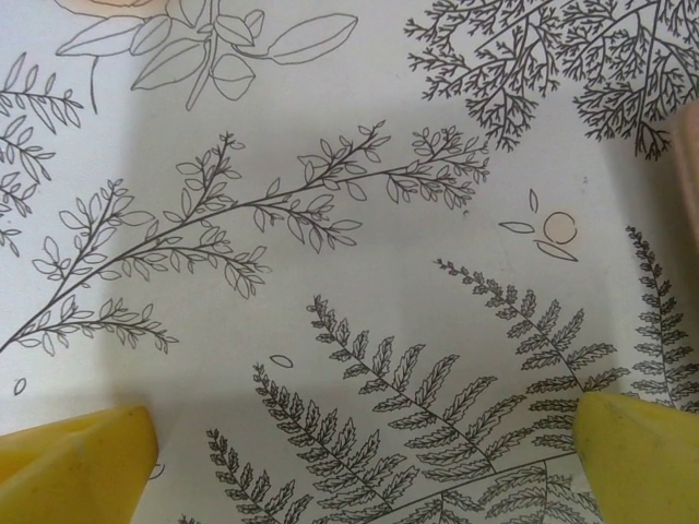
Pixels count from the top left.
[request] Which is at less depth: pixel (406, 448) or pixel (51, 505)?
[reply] pixel (51, 505)
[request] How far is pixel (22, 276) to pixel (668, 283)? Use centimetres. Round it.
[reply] about 14 cm
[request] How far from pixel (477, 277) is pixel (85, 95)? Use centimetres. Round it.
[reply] about 9 cm
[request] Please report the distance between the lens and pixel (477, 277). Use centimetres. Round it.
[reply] about 9 cm
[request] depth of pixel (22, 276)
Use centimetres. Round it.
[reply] about 9 cm
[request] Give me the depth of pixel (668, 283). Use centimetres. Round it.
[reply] about 9 cm
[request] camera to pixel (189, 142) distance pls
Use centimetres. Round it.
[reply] about 9 cm
